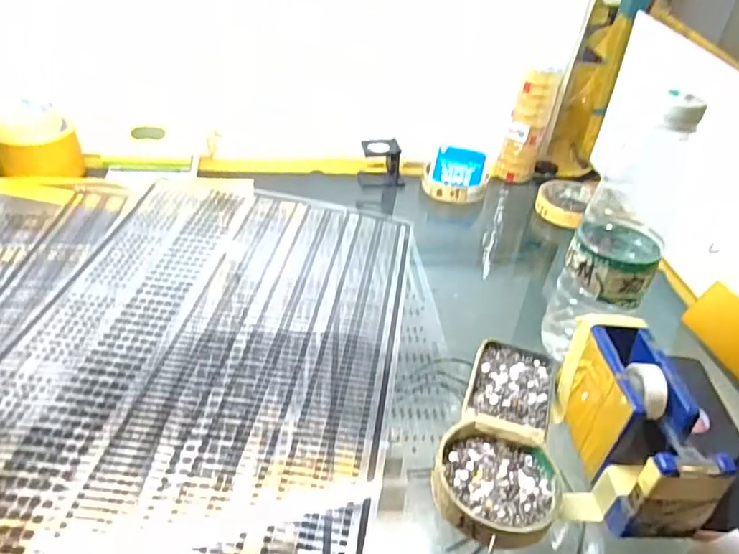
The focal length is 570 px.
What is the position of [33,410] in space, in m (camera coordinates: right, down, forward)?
(-0.230, 0.091, 0.392)

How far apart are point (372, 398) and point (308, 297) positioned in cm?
12.8

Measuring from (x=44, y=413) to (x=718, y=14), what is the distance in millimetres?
953

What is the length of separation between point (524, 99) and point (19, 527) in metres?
0.660

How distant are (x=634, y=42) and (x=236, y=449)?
2.158 feet

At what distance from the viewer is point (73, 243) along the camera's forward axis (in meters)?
0.554

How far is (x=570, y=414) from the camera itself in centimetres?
42.5

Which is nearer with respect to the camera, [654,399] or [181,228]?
[654,399]

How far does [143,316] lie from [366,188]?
0.349 meters

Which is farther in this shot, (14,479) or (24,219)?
(24,219)

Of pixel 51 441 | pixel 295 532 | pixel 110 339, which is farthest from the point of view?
pixel 110 339

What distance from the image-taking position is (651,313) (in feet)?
2.032

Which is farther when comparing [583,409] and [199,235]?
[199,235]

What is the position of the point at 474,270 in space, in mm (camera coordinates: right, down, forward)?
(171, -11, 930)

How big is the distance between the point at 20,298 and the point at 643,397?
0.489 m

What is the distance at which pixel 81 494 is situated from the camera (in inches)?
13.64

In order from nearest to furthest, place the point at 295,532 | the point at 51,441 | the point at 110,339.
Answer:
the point at 295,532
the point at 51,441
the point at 110,339

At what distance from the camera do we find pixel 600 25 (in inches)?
28.97

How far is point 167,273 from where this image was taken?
52.8 cm

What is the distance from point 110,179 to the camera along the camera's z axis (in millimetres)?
656

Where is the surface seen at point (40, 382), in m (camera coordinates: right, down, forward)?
(-0.237, 0.076, 0.412)

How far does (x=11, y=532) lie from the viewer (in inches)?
12.78

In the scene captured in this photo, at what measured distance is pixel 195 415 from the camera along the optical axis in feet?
1.314
